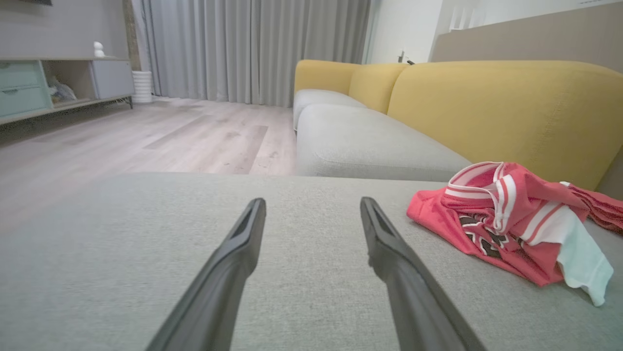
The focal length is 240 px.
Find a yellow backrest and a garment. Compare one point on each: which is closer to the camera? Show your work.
Yellow backrest: at (496, 107), depth ≈ 75.5 cm
Garment: at (506, 219), depth ≈ 23.0 cm
Comparison: 23.0 < 75.5
Closer to the camera: garment
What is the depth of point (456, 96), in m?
0.952
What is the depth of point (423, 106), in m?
1.192
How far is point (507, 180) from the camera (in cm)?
23.0
